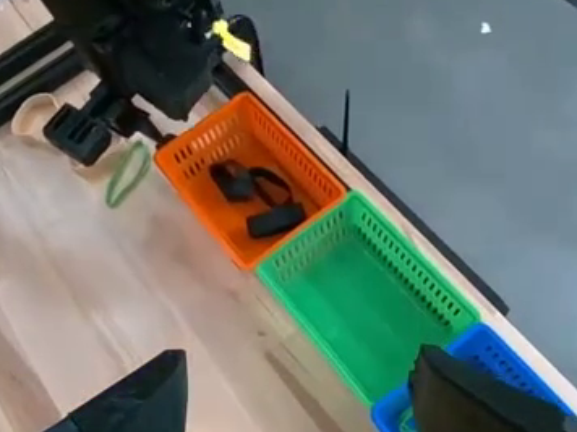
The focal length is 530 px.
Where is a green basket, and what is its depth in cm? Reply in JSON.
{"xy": [370, 298], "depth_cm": 47.4}
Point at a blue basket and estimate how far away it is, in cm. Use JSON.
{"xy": [478, 347], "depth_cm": 41.3}
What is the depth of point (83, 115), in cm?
42.1
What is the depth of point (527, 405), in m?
0.079
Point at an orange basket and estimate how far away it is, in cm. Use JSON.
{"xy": [240, 135], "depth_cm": 53.4}
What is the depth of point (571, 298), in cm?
129.1
